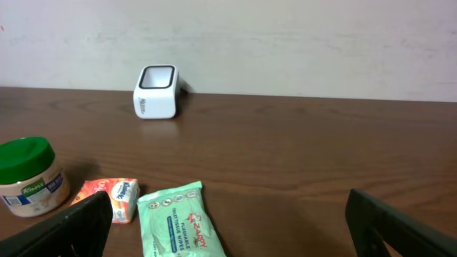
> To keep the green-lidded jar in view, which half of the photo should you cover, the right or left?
right
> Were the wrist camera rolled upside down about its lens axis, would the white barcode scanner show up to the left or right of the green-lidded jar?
left
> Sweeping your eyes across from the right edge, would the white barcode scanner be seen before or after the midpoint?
after
